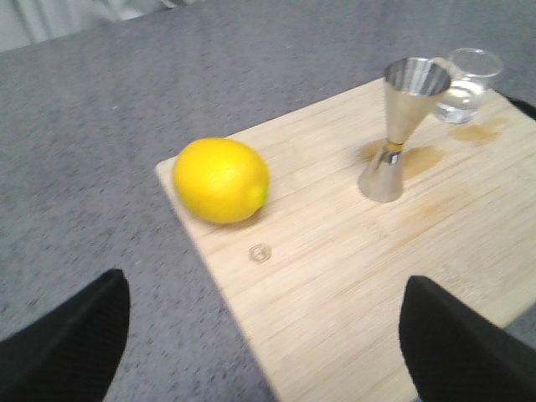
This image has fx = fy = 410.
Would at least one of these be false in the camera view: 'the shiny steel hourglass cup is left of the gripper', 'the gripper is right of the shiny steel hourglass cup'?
yes
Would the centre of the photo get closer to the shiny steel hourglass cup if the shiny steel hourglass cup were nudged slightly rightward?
no
